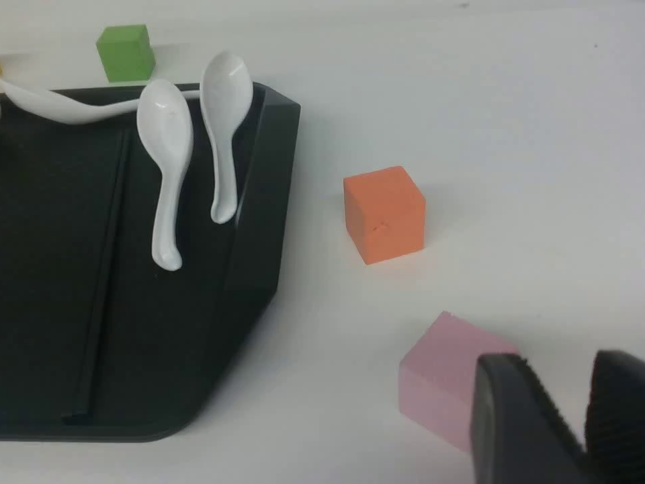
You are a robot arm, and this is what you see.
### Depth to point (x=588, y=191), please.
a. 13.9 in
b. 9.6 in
a

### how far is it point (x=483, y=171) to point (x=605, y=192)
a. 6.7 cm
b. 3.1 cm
a

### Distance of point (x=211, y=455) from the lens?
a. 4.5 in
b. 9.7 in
b

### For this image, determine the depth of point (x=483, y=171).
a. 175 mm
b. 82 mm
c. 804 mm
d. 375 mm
d

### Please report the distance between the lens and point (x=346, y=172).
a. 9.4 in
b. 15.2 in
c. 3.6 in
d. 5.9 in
b

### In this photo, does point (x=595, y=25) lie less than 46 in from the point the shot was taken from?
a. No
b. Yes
b

